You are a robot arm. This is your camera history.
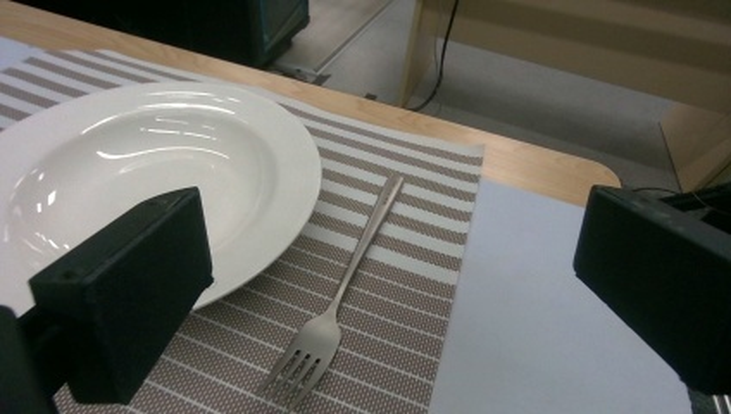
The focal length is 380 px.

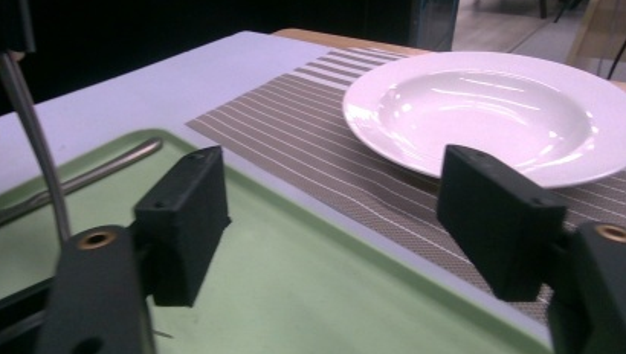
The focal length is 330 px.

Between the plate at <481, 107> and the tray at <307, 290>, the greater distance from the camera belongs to the plate.
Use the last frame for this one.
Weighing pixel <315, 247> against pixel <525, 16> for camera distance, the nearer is pixel <315, 247>.
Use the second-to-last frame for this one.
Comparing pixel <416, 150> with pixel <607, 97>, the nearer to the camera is pixel <416, 150>.
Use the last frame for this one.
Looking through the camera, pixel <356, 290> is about 17.9 cm away.
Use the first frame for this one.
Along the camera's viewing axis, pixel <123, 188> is 25.7 cm out.
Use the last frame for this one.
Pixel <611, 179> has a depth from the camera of 23.1 cm.
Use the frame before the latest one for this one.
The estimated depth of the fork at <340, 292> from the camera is 22.5 cm.
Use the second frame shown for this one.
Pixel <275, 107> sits 36.0 cm from the camera.
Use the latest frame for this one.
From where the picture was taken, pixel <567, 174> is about 19.1 cm away.
